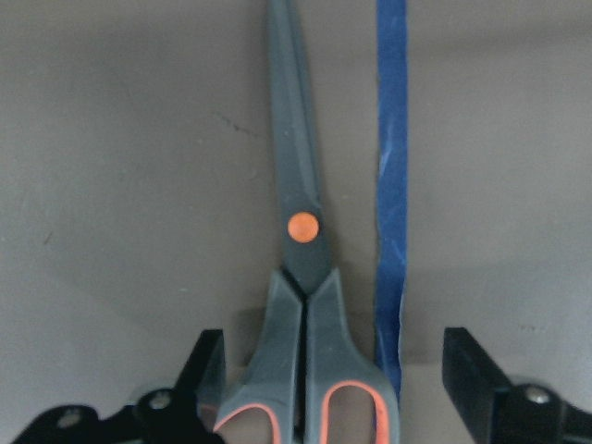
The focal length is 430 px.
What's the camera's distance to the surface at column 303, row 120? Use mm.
142
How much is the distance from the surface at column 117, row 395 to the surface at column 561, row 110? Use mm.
185
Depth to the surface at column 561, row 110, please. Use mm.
146
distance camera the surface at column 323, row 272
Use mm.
147
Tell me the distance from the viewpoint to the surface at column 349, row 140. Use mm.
145
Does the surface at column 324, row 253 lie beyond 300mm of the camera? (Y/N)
N
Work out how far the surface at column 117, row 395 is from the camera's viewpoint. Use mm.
153
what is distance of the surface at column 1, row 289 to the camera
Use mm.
146
